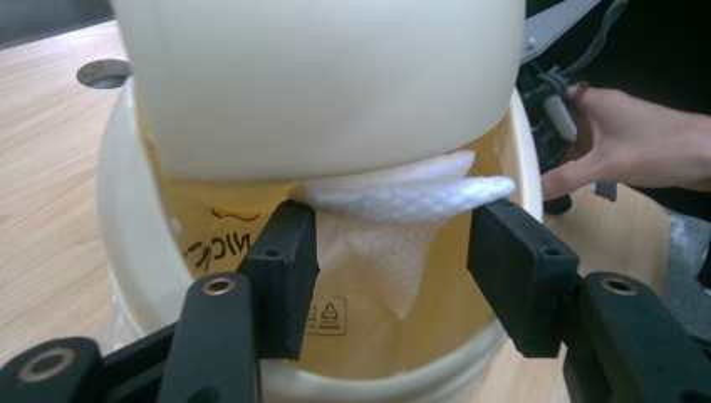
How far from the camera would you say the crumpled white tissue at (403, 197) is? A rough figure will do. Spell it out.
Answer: One hundred eight millimetres
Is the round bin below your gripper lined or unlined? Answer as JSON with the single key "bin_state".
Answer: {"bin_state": "lined"}
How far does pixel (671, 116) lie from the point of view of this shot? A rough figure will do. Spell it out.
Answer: Two hundred twenty-two millimetres
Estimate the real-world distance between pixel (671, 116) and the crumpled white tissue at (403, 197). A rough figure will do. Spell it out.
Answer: Two hundred nineteen millimetres
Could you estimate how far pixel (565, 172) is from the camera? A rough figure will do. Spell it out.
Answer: Two hundred forty-four millimetres
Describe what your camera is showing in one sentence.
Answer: Two black gripper fingers are spread apart at a soft white tissue-like piece over a cream bin with a yellow liner, with a large cream object above and a person's hand at the right, on a wood-look surface.
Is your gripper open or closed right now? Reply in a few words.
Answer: Open, with its fingers apart
